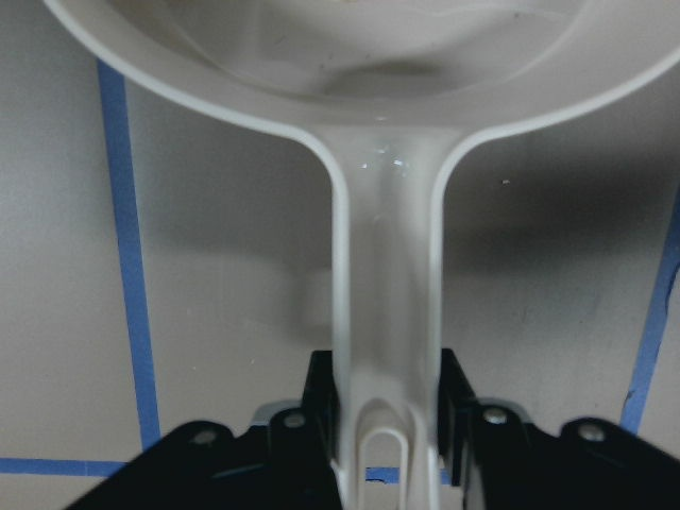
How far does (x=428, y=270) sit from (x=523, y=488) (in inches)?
2.74

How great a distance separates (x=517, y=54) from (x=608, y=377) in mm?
157

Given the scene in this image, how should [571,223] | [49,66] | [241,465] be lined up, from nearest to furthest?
[241,465] → [49,66] → [571,223]

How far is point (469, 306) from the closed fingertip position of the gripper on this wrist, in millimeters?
80

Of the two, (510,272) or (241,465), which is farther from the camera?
(510,272)

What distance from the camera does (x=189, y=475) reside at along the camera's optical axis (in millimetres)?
92

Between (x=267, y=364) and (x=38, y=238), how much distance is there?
0.370 ft

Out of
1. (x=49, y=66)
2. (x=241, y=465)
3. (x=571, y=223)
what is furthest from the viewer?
(x=571, y=223)

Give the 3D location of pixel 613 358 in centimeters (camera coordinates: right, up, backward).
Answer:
(12.6, -5.0, -23.6)

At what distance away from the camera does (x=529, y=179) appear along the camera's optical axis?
20.8 cm

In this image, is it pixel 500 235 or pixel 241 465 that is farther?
pixel 500 235

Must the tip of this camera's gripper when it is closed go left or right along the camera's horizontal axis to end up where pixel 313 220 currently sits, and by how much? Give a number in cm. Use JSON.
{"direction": "left", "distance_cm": 2.6}

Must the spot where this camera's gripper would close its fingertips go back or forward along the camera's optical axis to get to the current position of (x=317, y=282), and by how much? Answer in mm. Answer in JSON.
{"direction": "forward", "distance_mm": 61}

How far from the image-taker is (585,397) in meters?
0.24

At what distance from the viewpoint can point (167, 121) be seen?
197mm

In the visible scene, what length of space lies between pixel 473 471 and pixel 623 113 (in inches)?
6.46

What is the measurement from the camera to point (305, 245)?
0.21 meters

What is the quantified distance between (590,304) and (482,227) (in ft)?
0.21

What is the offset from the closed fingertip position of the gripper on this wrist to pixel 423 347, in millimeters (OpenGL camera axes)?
(10, 11, 14)

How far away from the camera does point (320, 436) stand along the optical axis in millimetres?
104

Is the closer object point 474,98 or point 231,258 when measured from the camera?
point 474,98

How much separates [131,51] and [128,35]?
10mm

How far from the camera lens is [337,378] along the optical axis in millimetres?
140

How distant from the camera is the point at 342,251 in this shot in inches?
5.64

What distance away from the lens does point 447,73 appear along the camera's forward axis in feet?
0.62

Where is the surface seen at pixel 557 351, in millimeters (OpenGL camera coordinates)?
(98, -46, -234)

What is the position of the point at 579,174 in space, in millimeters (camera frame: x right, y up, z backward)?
(96, 33, -207)
